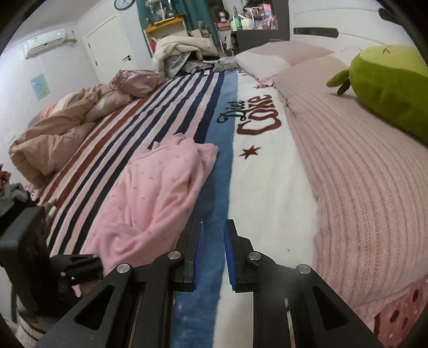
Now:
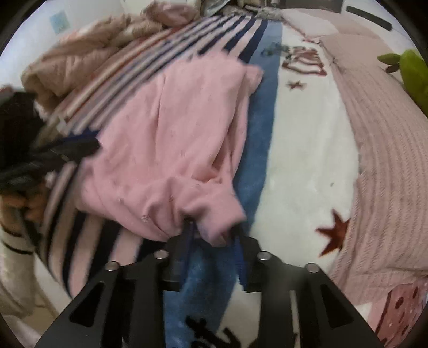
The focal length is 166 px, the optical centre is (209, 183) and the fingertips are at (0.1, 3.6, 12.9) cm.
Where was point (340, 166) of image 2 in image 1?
[297, 230]
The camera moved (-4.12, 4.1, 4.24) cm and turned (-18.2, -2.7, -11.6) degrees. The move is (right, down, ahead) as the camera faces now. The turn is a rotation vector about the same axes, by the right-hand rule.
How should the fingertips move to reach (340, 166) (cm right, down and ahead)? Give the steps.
Same point in image 1: (297, 230)
Lens distortion: too large to triangulate
Depth ≈ 14.4 cm
Right of the camera ≈ 15.1 cm
Down from the camera ≈ -1.9 cm
Offset = (right, down, depth) - fingertips = (15.1, -1.9, 14.4) - (0.1, 3.6, 12.9) = (15.0, -5.5, 1.5) cm
Between the fingers? no
